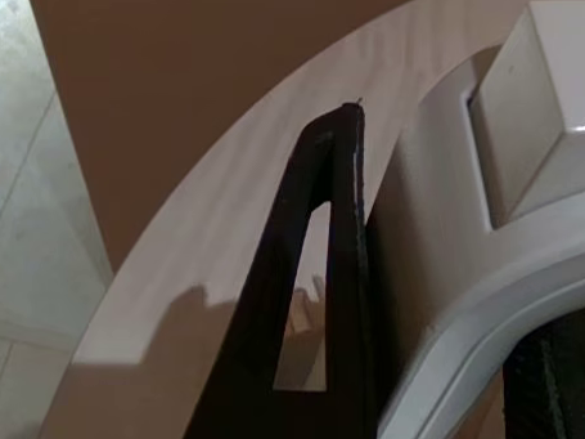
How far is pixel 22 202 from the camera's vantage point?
4.120 feet

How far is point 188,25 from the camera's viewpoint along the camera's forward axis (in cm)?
60.6

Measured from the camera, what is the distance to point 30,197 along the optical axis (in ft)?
4.138

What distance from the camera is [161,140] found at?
2.432 feet

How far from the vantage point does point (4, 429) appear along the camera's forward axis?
1.088 metres

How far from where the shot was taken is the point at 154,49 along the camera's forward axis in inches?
24.99

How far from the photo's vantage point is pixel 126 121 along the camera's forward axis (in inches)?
28.42

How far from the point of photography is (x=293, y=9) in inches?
22.77
